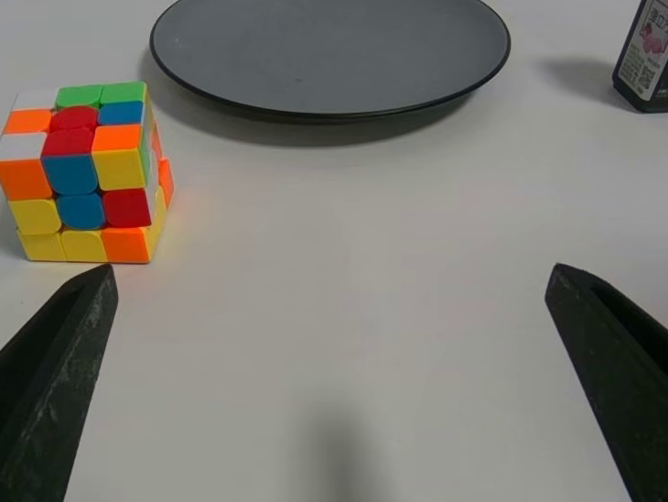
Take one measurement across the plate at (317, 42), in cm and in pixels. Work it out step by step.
Actual span ≈ 22.1 cm
Edges: (150, 43), (510, 43)
Span in the image = 510 - 150 = 360 px
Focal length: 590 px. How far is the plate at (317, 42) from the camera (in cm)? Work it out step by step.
Distance = focal length × actual span / span in the image = 590 × 22.1 / 360 = 36.2 cm
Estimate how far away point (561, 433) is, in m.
0.200
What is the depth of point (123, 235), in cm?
25.4
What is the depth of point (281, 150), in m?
0.322
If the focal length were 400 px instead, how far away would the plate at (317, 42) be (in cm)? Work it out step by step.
Distance = focal length × actual span / span in the image = 400 × 22.1 / 360 = 24.6 cm
